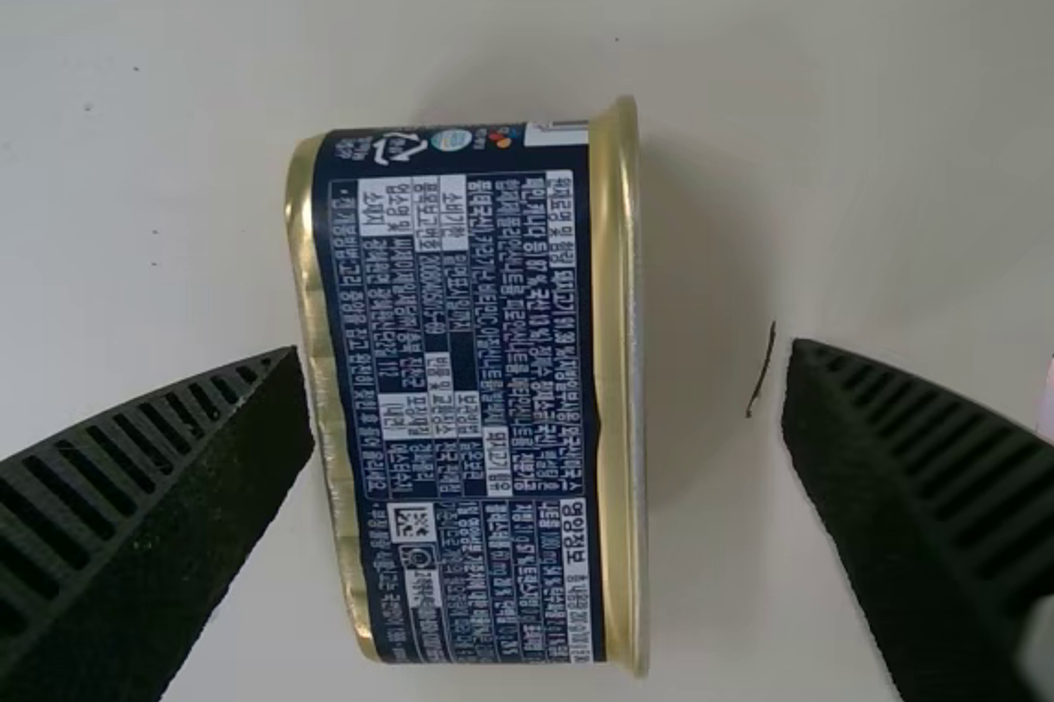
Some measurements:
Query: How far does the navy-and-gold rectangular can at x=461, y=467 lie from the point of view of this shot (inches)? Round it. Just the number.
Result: 4
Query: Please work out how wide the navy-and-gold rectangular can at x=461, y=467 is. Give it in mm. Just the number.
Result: 50
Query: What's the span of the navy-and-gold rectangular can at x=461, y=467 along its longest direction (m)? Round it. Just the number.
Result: 0.09
